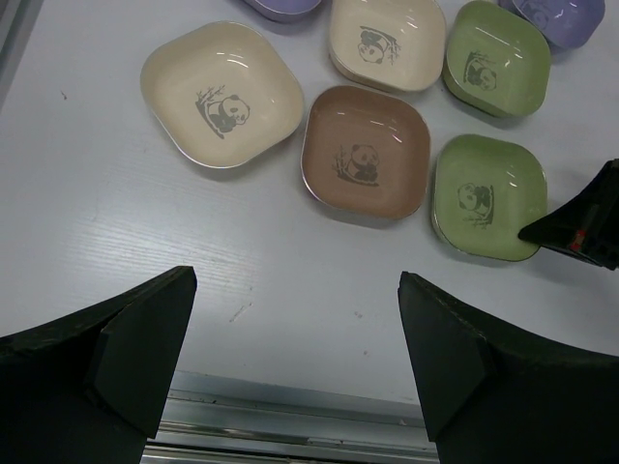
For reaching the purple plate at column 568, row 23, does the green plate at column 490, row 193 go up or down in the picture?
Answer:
up
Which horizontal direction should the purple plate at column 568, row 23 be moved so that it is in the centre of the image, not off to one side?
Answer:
left
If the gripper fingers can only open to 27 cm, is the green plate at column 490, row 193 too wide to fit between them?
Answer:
no
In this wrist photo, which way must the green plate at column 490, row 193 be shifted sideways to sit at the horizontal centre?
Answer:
left
